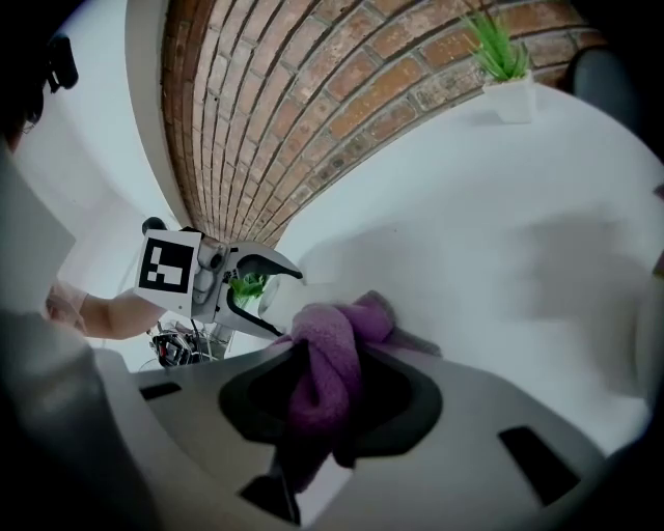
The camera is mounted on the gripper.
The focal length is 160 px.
### distance from camera to the purple cloth at column 330, row 358?
[A] 31.2 cm
[B] 8.4 cm
[C] 16.2 cm
B

### distance from camera to the surface at column 385, row 216?
[A] 17.0 cm
[B] 9.8 cm
A

### distance from camera to the surface at column 289, row 208?
[A] 91.1 cm
[B] 29.5 cm
[C] 43.0 cm
[D] 62.6 cm
D

### distance from camera to the surface at column 451, row 278?
[A] 16.9 cm
[B] 8.2 cm
B

### distance from camera to the surface at column 450, row 146?
[A] 26.9 cm
[B] 3.3 cm
[C] 6.6 cm
[D] 13.4 cm
D

### distance from camera to the surface at column 396, row 201?
[A] 16.7 cm
[B] 27.4 cm
A

### How far off is the surface at column 220, row 291 from whoever took this picture?
[A] 26.7 cm
[B] 10.7 cm
[C] 16.9 cm
C

### Give me the depth of the surface at column 454, row 137.
[A] 21.7 cm
[B] 13.4 cm
B

